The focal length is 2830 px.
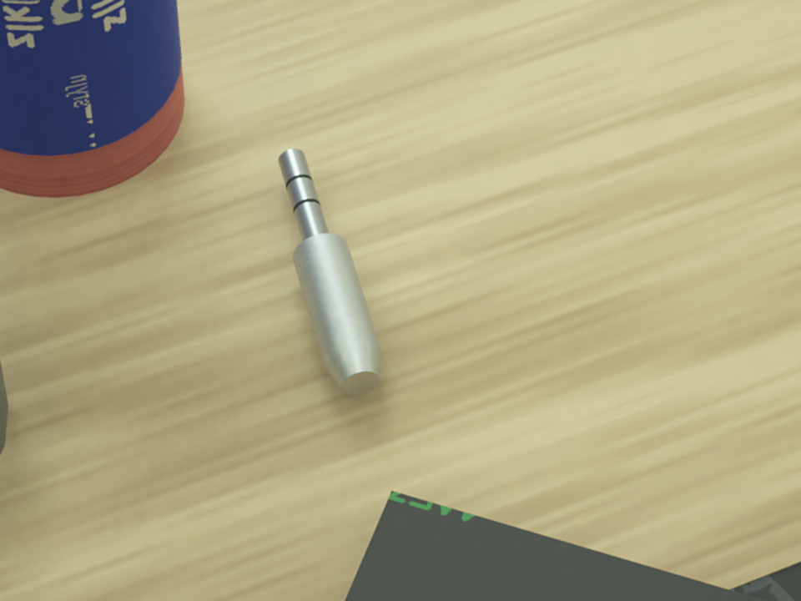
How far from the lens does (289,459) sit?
613 mm

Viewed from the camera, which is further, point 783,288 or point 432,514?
point 783,288

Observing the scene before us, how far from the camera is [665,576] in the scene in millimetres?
584

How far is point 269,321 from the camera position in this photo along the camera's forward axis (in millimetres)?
636

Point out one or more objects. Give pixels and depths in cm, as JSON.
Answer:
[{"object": "plug", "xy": [330, 286], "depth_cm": 62.6}]

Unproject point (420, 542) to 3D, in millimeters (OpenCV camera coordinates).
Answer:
(4, 50, 589)

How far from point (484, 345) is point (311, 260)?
43 millimetres

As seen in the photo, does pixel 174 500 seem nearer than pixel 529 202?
Yes

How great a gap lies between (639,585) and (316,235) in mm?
113

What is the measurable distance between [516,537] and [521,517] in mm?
14

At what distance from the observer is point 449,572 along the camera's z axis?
1.918ft

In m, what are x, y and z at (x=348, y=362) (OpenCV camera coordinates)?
(-0.011, 0.014, 0.615)

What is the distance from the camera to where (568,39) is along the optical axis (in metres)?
0.69

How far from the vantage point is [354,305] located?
2.045ft

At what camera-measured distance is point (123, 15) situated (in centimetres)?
62.1

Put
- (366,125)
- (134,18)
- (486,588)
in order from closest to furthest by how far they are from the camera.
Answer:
(486,588), (134,18), (366,125)

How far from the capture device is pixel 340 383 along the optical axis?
61.7 cm

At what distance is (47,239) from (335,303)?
0.07 m
